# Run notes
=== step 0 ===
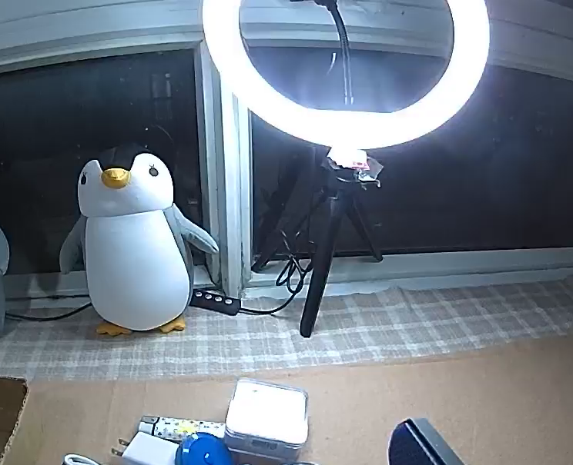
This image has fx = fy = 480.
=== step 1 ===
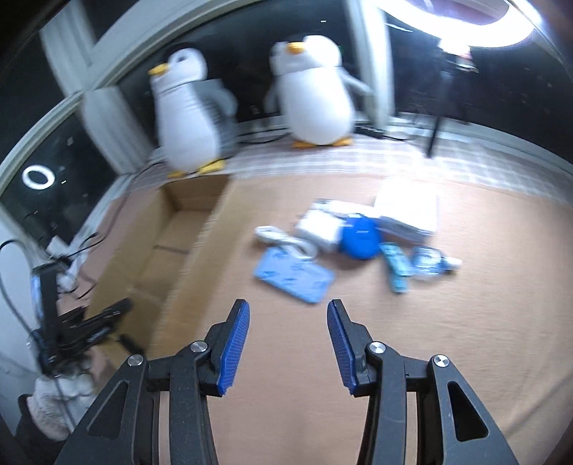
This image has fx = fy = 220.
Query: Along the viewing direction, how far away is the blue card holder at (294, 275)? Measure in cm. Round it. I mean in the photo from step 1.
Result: It's 23cm away.
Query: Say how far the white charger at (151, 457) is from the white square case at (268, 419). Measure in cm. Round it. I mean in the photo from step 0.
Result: About 10cm, straight-line.
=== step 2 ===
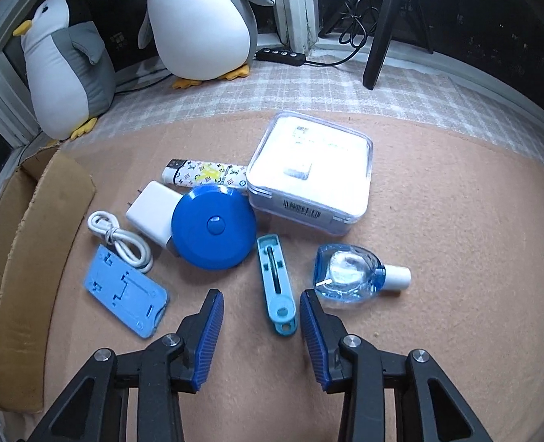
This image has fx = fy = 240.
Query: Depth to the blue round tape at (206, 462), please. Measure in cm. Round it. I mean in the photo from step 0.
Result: The depth is 34cm.
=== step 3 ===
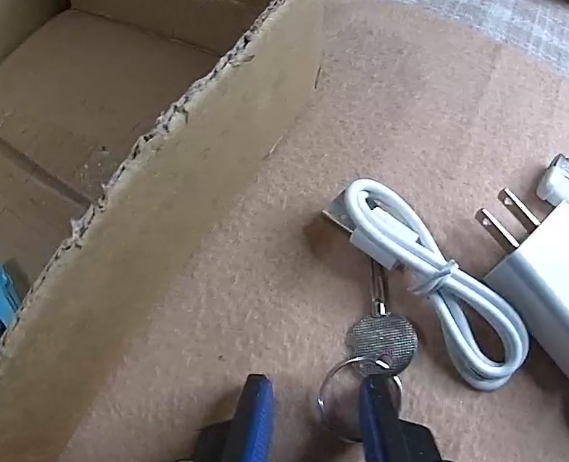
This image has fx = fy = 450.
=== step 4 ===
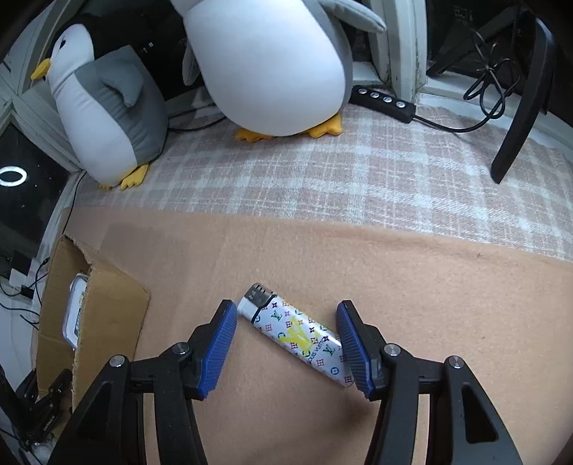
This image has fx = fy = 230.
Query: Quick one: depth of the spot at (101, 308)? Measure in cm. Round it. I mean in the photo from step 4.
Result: Looks like 12cm.
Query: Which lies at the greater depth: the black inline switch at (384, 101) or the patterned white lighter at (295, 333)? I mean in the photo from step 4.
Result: The black inline switch, I'd say.
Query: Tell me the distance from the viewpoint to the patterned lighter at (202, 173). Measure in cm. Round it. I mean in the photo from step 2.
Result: It's 16cm away.
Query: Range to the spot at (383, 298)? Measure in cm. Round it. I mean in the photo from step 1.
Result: The depth is 20cm.
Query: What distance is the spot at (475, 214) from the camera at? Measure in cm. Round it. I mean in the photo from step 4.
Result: Depth: 12cm.
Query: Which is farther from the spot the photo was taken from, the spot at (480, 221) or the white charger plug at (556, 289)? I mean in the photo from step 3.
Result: The spot at (480, 221) is more distant.
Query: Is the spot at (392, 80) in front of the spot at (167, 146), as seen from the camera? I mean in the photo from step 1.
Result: Yes.
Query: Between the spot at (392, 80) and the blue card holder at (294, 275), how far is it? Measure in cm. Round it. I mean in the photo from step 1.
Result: It's about 39cm.
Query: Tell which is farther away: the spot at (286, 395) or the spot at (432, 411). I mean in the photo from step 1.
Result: The spot at (286, 395), by depth.
